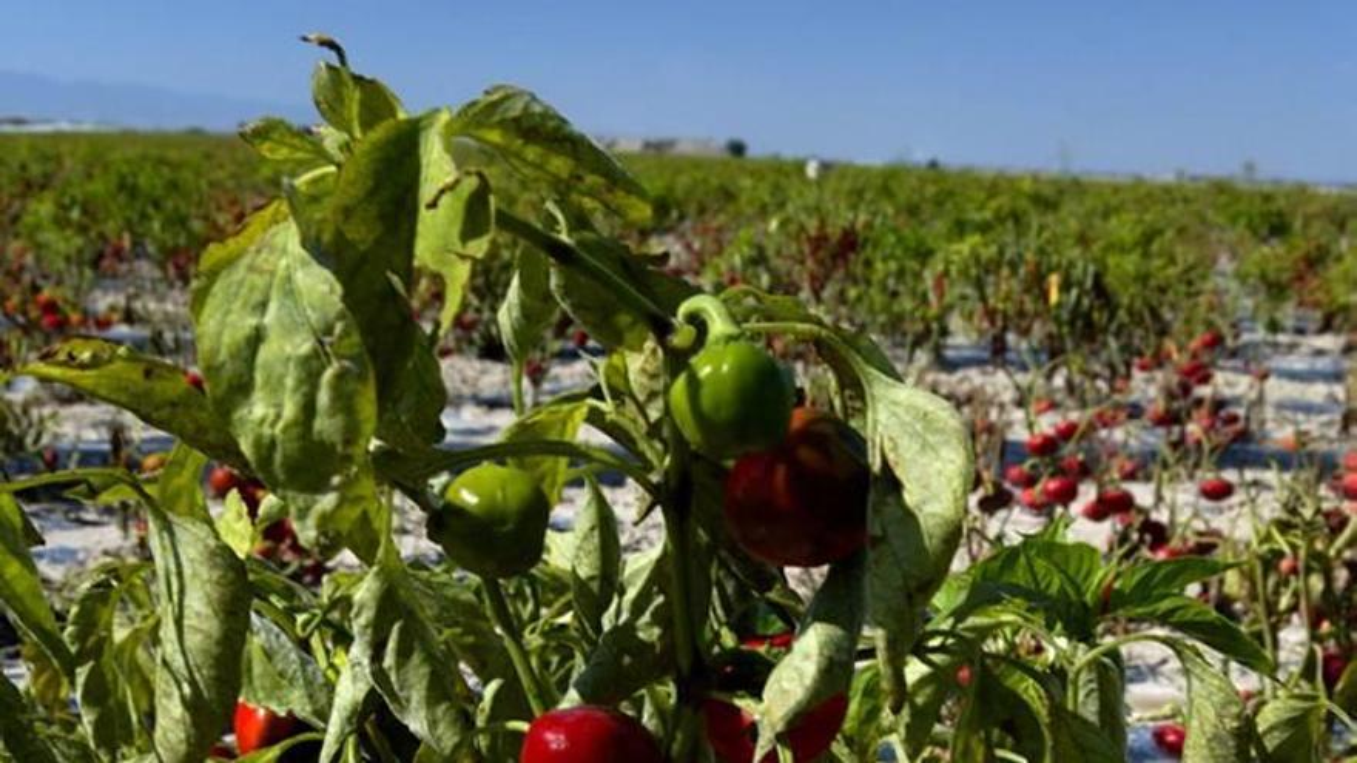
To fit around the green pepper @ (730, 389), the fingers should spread 33 millimetres.
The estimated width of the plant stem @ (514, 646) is 6 millimetres.
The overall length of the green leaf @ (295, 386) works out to 87 millimetres.
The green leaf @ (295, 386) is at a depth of 672 millimetres.
